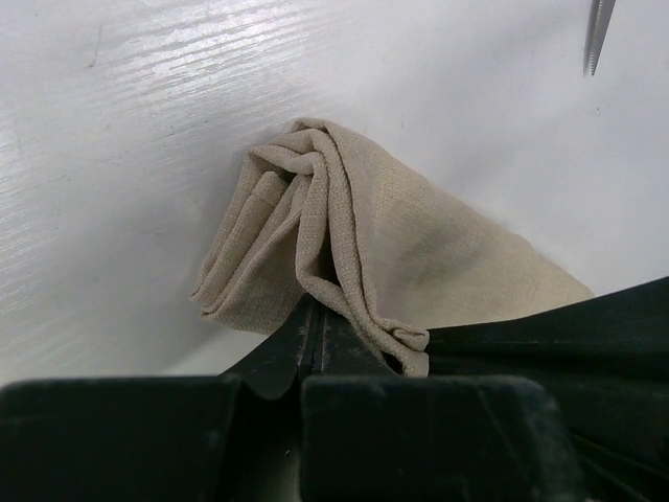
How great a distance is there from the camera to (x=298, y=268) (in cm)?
12.0

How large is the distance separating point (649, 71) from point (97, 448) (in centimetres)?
38.1

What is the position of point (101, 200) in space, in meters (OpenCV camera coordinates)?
(-0.072, -0.017, 0.124)

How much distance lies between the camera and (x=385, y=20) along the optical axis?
0.16m

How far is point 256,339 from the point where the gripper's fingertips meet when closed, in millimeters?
36

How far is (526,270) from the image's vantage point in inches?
9.27

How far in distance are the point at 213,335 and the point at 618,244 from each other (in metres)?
0.33

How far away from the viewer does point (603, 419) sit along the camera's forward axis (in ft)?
0.28

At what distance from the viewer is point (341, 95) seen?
0.16m

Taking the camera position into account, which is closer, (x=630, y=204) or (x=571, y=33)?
(x=571, y=33)

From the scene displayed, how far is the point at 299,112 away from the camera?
5.98 inches

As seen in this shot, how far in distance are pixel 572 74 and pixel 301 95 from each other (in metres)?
0.18

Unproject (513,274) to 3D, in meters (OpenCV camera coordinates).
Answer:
(0.098, 0.010, 0.227)

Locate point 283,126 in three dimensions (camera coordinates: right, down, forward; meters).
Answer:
(-0.020, -0.048, 0.150)

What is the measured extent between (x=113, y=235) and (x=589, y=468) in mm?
143

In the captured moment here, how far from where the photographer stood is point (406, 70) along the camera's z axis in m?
0.17

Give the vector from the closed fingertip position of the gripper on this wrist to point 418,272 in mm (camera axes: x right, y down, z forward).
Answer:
(42, -9, 34)

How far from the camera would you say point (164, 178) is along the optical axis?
13.2cm

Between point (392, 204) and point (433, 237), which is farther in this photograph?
point (433, 237)

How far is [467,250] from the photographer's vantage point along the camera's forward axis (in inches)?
7.81

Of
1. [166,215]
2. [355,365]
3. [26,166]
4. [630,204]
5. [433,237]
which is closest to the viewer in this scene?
[355,365]

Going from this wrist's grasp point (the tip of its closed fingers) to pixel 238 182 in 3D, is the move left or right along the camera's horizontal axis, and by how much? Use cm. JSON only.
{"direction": "left", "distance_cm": 2.9}

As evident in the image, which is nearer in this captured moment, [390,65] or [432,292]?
[390,65]

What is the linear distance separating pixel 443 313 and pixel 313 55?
0.429 ft

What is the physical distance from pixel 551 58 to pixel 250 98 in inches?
7.06

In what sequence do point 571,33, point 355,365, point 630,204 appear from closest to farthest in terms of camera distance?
1. point 355,365
2. point 571,33
3. point 630,204

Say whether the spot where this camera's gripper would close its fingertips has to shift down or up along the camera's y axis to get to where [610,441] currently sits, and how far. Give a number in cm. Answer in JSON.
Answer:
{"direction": "down", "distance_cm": 2.2}
